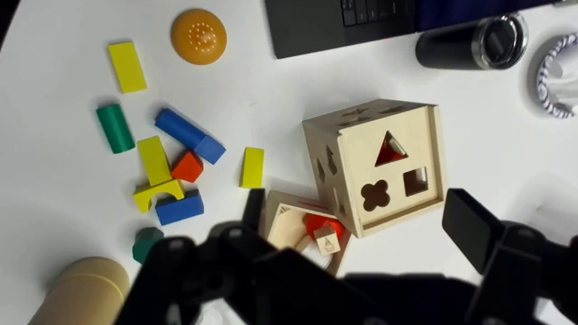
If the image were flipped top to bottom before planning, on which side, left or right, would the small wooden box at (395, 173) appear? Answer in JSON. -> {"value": "right"}
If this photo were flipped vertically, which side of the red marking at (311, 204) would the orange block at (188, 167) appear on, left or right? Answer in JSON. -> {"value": "left"}
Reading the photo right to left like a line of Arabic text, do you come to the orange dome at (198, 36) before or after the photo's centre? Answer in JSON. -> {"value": "after"}
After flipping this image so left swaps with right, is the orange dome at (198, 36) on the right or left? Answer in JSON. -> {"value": "right"}
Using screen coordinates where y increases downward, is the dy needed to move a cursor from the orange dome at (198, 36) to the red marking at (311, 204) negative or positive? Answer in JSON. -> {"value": "positive"}
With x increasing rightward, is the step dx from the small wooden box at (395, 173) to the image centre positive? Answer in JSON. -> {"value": "no"}
